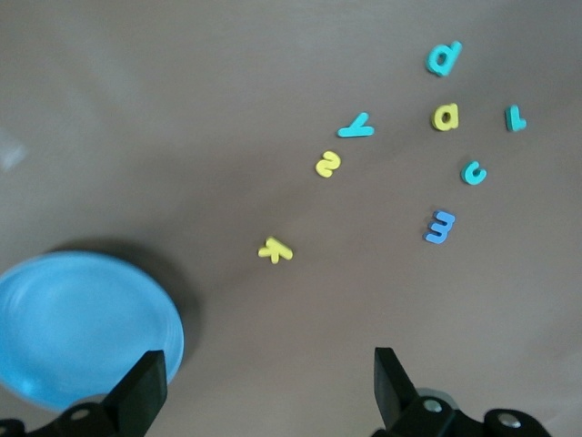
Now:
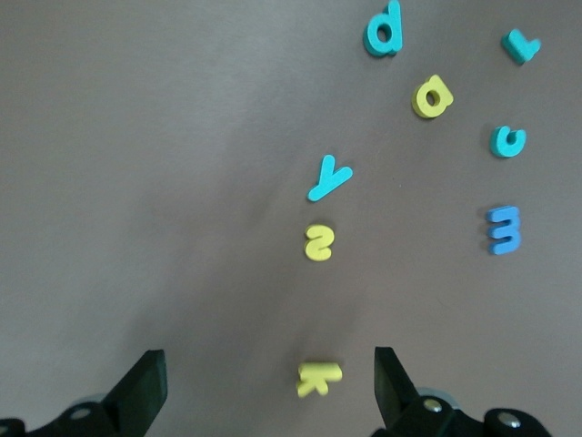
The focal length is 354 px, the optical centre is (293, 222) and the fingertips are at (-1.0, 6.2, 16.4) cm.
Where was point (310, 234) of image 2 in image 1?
[325, 155]
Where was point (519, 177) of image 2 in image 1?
[468, 199]
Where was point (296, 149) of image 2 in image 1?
[348, 98]
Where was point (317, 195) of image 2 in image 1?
[344, 134]
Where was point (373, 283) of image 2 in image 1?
[343, 211]
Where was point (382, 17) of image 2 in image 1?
[446, 49]
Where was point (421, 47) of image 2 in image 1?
[457, 82]
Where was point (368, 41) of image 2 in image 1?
[429, 58]
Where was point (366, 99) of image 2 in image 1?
[407, 93]
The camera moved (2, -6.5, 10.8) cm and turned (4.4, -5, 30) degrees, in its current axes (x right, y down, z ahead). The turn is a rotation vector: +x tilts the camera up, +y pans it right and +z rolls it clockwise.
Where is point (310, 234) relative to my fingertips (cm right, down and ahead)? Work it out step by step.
In image 1: (325, 155)
Lens distortion: small
Corrected for the turn = (325, 155) rotated by (-4.4, 5, -30) degrees = (324, 166)
Disparity in y = 166 - 234 = -68 px
Pixels from centre = 166 - 222 = -56 px
Depth = (focal length · move down - pixels from centre · move ahead) / disparity = (354 · (-6.5) - (-56) · 10.8) / (-68) = (-2301 - (-604.8)) / (-68) = -1696.2 / (-68) = 24.9 cm
Right of the camera = (x - centre x) · depth / focal length = (310 - 293) · 24.9 / 354 = 1.2 cm
Down from the camera = (y - centre y) · depth / focal length = (234 - 222) · 24.9 / 354 = 0.8 cm
From the fingertips = (right, down, depth) - fingertips = (1.2, 0.8, 24.9) - (-1.0, 6.2, 16.4) = (2.2, -5.4, 8.5) cm
Is that point where the fingertips would close? no
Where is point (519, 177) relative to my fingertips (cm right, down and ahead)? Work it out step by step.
In image 1: (468, 199)
Lens distortion: small
Corrected for the turn = (468, 199) rotated by (-4.4, 5, -30) degrees = (475, 129)
Disparity in y = 129 - 177 = -48 px
Pixels from centre = 129 - 222 = -93 px
Depth = (focal length · move down - pixels from centre · move ahead) / disparity = (354 · (-6.5) - (-93) · 10.8) / (-48) = (-2301 - (-1004.4)) / (-48) = -1296.6 / (-48) = 27.0 cm
Right of the camera ≈ 17.4 cm
Down from the camera ≈ -3.5 cm
From the fingertips = (right, down, depth) - fingertips = (17.4, -3.5, 27.0) - (-1.0, 6.2, 16.4) = (18.4, -9.7, 10.6) cm
Is that point where the fingertips would close? no
